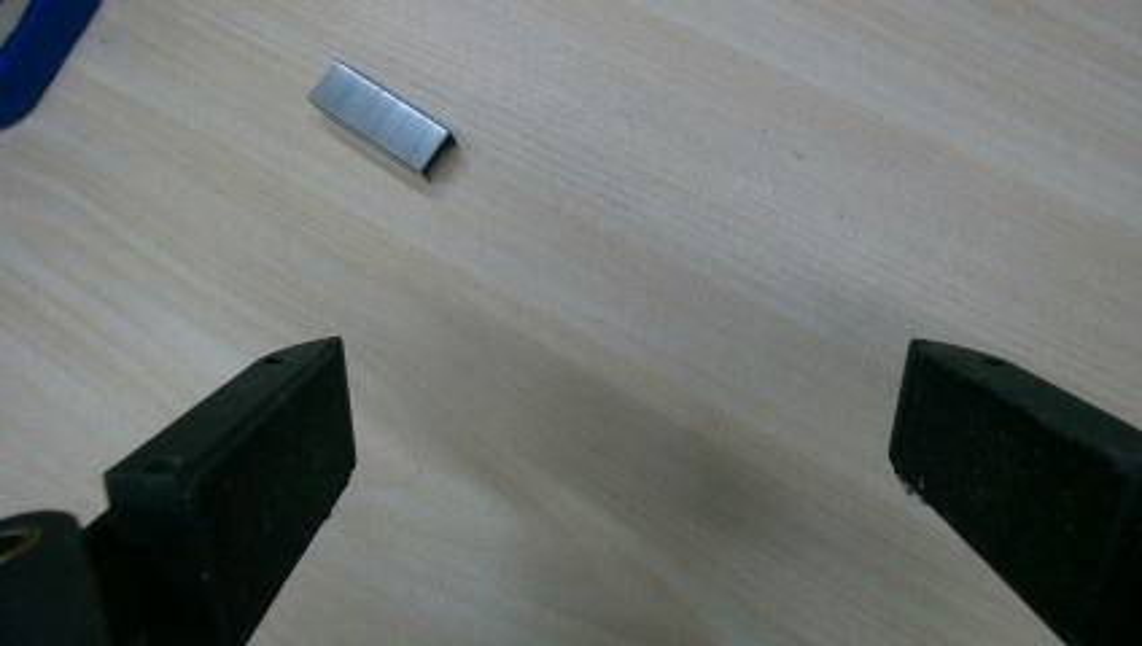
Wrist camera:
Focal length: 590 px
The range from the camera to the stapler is 15 cm.
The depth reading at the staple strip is 14 cm.
